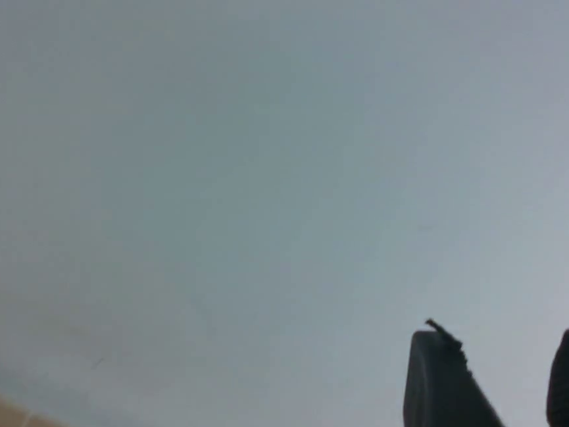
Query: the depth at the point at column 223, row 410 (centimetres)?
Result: 52.0 cm.
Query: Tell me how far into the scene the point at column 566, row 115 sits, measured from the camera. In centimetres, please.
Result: 42.2 cm.
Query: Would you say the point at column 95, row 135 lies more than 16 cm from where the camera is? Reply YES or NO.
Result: YES.
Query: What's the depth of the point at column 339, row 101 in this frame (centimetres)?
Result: 40.5 cm.
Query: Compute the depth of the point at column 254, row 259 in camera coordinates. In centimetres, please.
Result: 45.3 cm.
